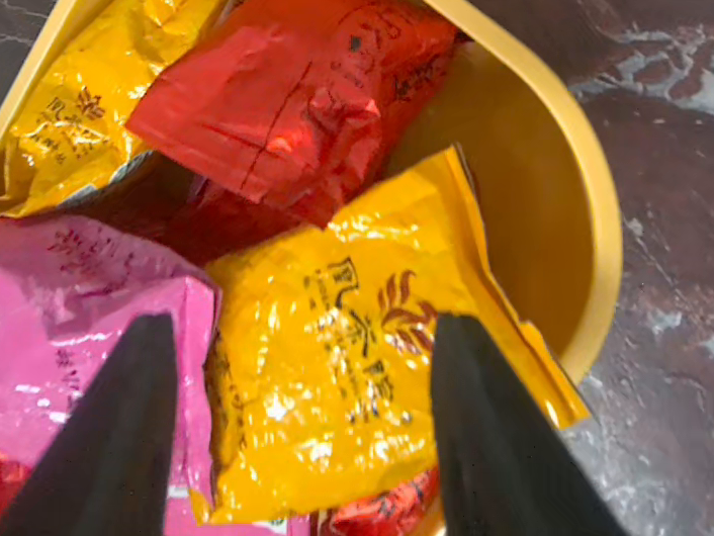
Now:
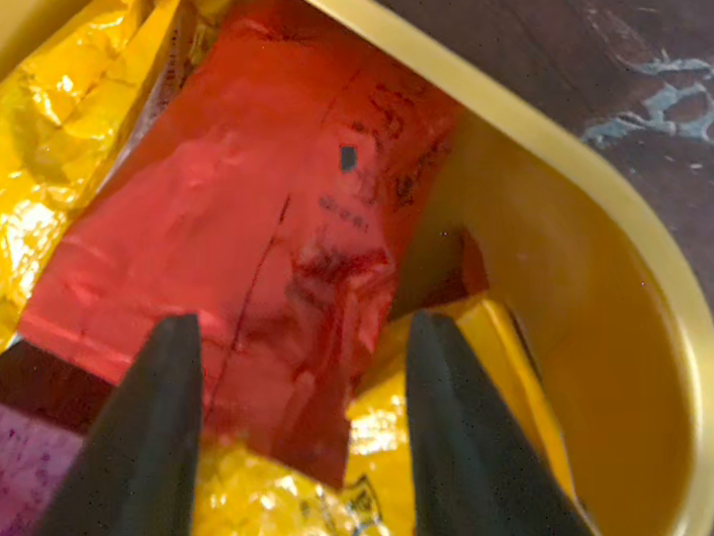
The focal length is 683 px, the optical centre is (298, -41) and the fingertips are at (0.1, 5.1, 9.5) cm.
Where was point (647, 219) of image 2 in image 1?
[578, 118]
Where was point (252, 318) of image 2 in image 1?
[277, 132]
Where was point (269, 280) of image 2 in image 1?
[291, 110]
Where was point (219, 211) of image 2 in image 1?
[262, 69]
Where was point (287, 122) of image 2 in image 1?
[315, 18]
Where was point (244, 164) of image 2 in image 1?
[282, 41]
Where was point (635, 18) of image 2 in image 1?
out of view
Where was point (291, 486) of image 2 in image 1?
[297, 267]
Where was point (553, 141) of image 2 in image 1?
[519, 55]
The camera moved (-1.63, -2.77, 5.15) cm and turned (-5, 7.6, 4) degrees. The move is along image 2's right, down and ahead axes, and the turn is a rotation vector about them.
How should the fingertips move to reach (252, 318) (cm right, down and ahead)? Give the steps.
Same point in image 1: (277, 132)
Lens distortion: small
With the camera's turn undone = (277, 132) rotated by (5, -7.6, -4) degrees = (197, 76)
Shift in y = 76 − 318 = -242 px
Pixels from centre = 76 − (-41) = 117 px
Depth = (focal length × move down − pixels from centre × move ahead) / shift = (683 × (-2.77) − 117 × 5.15) / (-242) = (-1891.91 − 602.55) / (-242) = -2494.46 / (-242) = 10.3 cm
Right of the camera ≈ -0.7 cm
Down from the camera ≈ 5.1 cm
From the fingertips = (right, down, depth) − fingertips = (-0.7, 5.1, 10.3) − (0.1, 5.1, 9.5) = (-0.8, 0.0, 0.8) cm
Between the fingers? maybe
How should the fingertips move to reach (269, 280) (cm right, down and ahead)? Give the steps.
Same point in image 1: (291, 110)
Lens distortion: small
With the camera's turn undone = (291, 110) rotated by (5, -7.6, -4) degrees = (209, 53)
Shift in y = 53 − 280 = -227 px
Pixels from centre = 53 − (-41) = 94 px
Depth = (focal length × move down − pixels from centre × move ahead) / shift = (683 × (-2.77) − 94 × 5.15) / (-227) = (-1891.91 − 484.1) / (-227) = -2376.01 / (-227) = 10.5 cm
Right of the camera ≈ -0.4 cm
Down from the camera ≈ 4.6 cm
From the fingertips = (right, down, depth) − fingertips = (-0.4, 4.6, 10.5) − (0.1, 5.1, 9.5) = (-0.5, -0.5, 1.0) cm
Between the fingers? maybe
